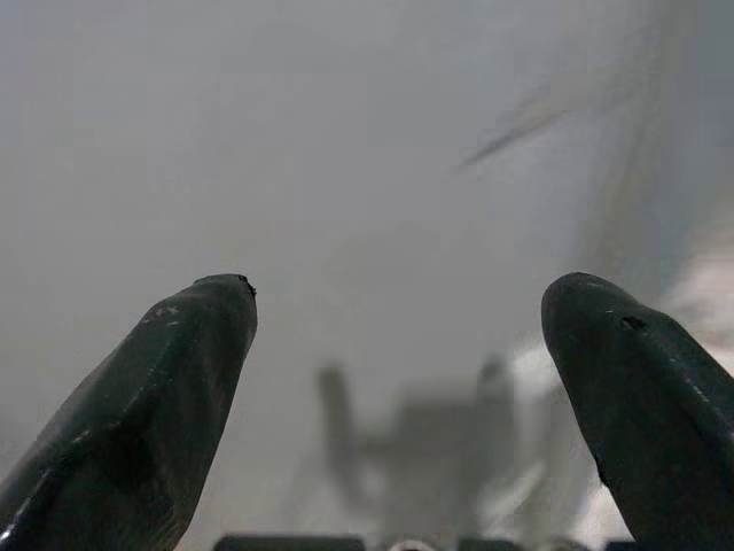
the point at (360,463) depth estimate (millimeters): 312
depth reading for the point at (608,170) (millimeters): 161
range to the point at (353,456) (millimeters): 308
depth at the point at (505,193) (millimeters): 174
